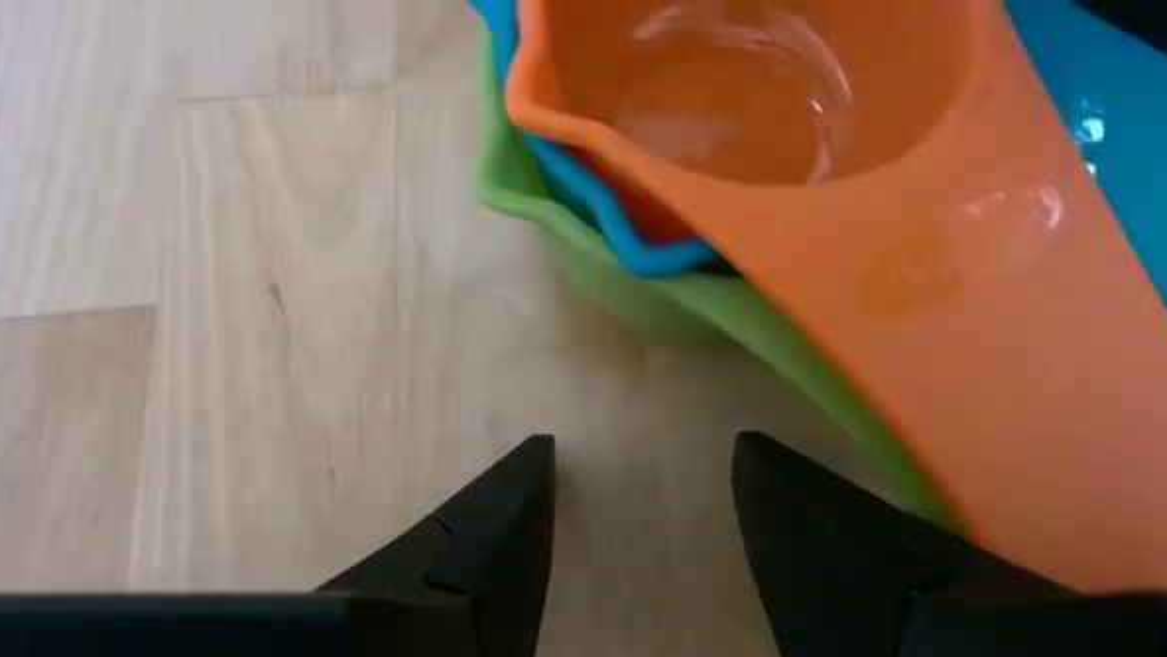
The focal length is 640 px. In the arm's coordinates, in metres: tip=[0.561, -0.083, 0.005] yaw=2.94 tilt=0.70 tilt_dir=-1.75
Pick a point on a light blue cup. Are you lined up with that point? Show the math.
Light blue cup: at (616, 225)
Spot straight below the gripper: (650, 471)
Offset right in the image ≈ -0.006 m
Offset up in the image ≈ 0.020 m
Image right, in the arm's axes = (cos(yaw), sin(yaw)) = (cos(2.94), sin(2.94)) = (-0.980, 0.200)
Image up, in the arm's axes = (-sin(yaw), cos(yaw)) = (-0.200, -0.980)
Move = offset right * image right + offset up * image up = -0.006 * (-0.980, 0.200) + 0.020 * (-0.200, -0.980) = (0.002, -0.021) m
Goal = tip + move = (0.561, -0.083) + (0.002, -0.021) = (0.563, -0.104) m
Distance to move = sqrt(0.002^2 + (-0.021)^2) = 0.021 m
Lined up (within 0.02 m)? 0.021 >= 0.02, so no
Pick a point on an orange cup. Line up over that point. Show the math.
Orange cup: at (784, 119)
Spot straight below the gripper: (650, 471)
Offset right in the image ≈ 0.020 m
Offset up in the image ≈ 0.049 m
Image right, in the arm's axes = (cos(yaw), sin(yaw)) = (cos(2.94), sin(2.94)) = (-0.980, 0.200)
Image up, in the arm's axes = (-sin(yaw), cos(yaw)) = (-0.200, -0.980)
Move = offset right * image right + offset up * image up = 0.020 * (-0.980, 0.200) + 0.049 * (-0.200, -0.980) = (-0.029, -0.044) m
Goal = tip + move = (0.561, -0.083) + (-0.029, -0.044) = (0.532, -0.127) m
Distance to move = sqrt((-0.029)^2 + (-0.044)^2) = 0.053 m
Lined up before moving (within 0.02 m)? 0.053 >= 0.02, so no
